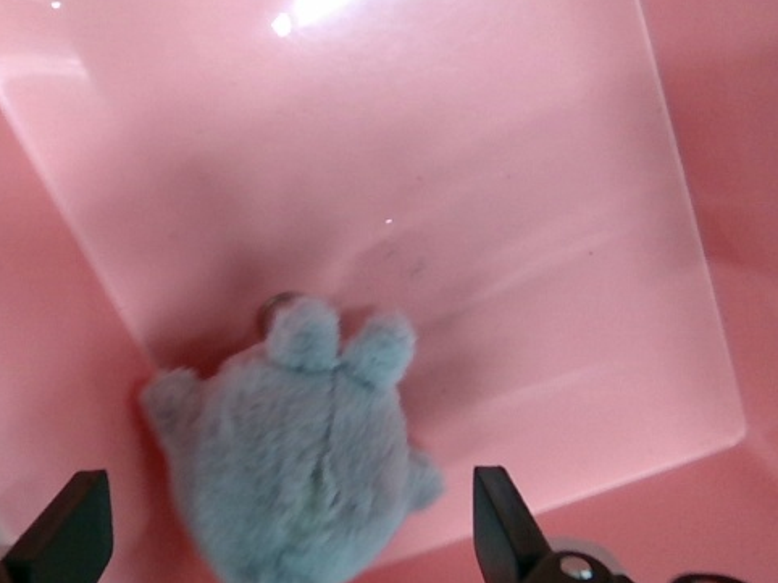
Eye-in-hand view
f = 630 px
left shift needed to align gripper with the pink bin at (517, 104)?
No
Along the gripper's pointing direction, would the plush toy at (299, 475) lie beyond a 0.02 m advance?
Yes
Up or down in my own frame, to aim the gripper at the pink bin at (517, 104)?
Up.
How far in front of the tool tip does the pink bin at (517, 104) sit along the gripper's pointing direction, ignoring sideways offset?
7.0 cm.
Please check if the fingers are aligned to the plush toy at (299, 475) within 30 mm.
Yes
